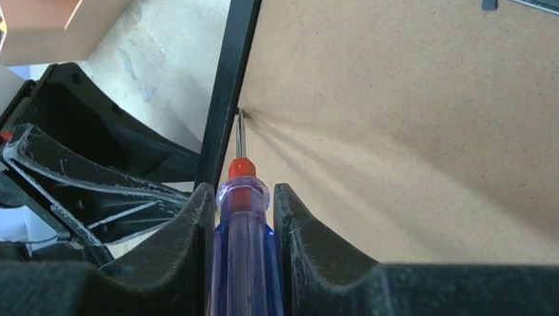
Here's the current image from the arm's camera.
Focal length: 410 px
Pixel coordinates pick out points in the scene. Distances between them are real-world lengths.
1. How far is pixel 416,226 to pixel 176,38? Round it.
about 22cm
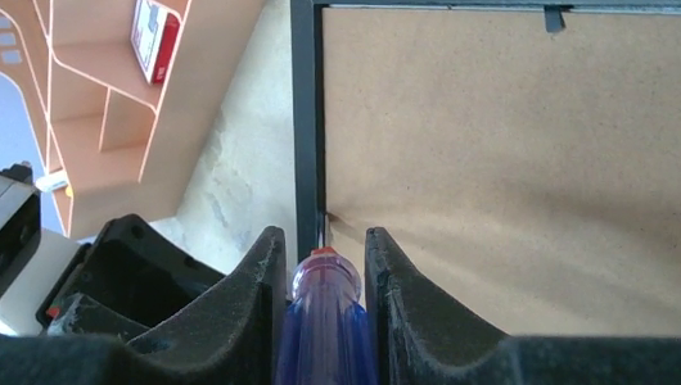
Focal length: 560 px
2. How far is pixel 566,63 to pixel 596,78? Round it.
about 1cm
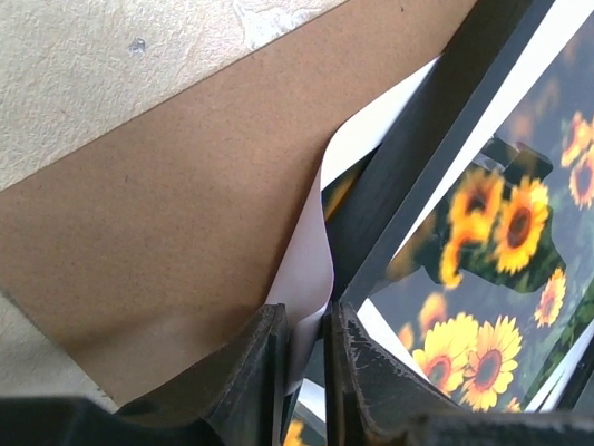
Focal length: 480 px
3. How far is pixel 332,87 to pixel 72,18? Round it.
about 8cm
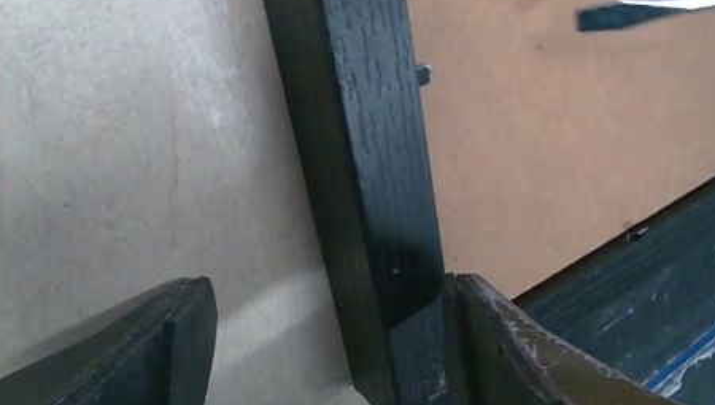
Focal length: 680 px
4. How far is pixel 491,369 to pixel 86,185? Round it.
about 8cm
